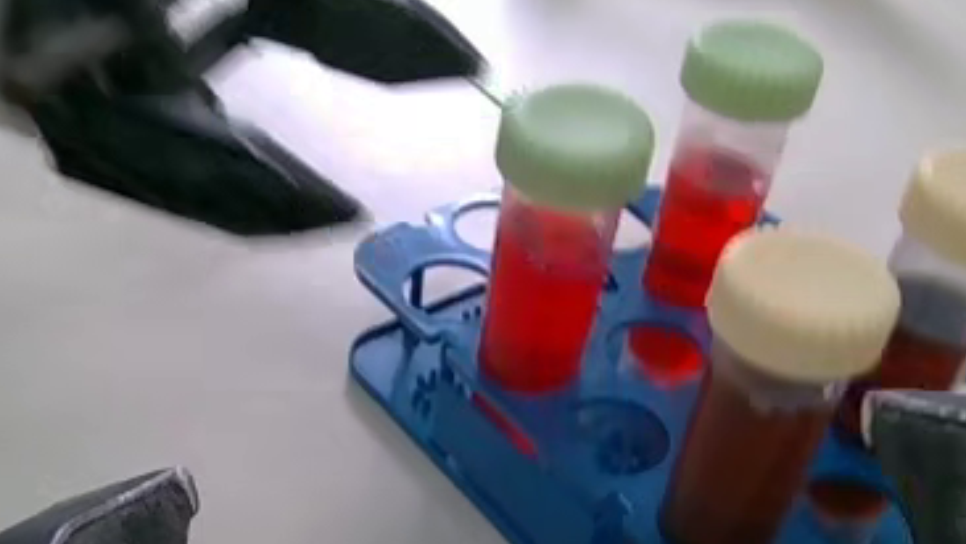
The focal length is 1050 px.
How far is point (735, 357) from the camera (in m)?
0.20
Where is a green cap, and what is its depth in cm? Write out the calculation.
Position in the image: (742, 69)
Opposite edges: (682, 71), (822, 71)
Size in pixels = 822 - 682 = 140 px
Physical size ≈ 3.3 cm
Distance from the camera = focal length × physical size / size in pixels = 1050 × 3.3 / 140 = 24.8 cm
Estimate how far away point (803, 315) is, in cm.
18.3
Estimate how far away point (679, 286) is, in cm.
28.7
